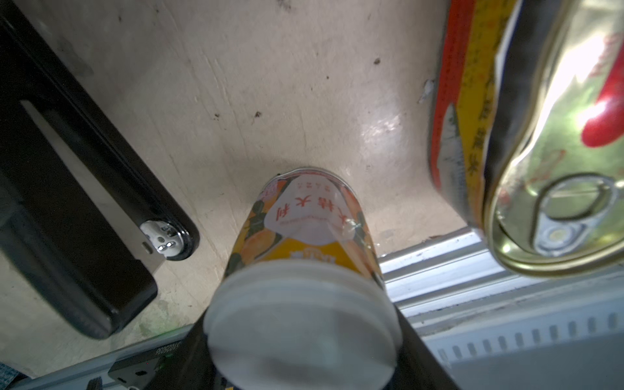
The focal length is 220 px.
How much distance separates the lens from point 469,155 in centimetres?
7.6

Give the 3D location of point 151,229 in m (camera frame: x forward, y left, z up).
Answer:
(0.129, 0.089, -0.022)

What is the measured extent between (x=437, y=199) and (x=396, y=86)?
0.063 m

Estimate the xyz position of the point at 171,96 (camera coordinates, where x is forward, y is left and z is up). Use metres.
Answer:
(0.104, 0.063, 0.042)

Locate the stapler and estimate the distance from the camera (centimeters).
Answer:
(85, 202), 9.8 centimeters

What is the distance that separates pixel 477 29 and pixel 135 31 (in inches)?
5.08

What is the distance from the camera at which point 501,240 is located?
0.261 ft

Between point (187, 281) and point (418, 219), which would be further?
point (187, 281)

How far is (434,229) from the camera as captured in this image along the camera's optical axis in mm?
130

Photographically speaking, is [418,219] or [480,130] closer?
[480,130]

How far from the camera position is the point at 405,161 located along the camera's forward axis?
0.111m

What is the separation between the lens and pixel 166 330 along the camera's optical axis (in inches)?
7.85

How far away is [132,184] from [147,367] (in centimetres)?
19.7

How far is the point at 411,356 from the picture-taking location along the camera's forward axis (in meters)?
0.065

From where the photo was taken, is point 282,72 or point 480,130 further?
point 282,72

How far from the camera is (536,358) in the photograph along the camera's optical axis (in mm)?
177

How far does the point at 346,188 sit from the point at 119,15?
0.395 feet

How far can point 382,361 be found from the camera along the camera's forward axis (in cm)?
6.2
